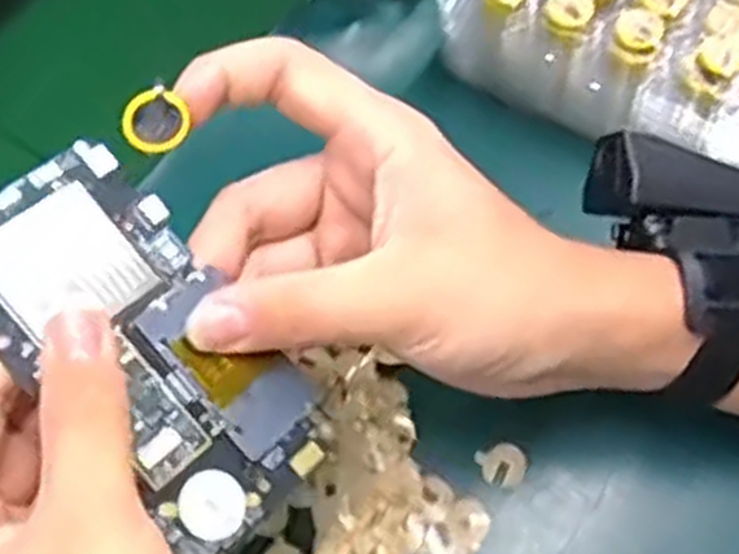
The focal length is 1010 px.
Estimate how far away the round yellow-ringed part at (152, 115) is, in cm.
30.9
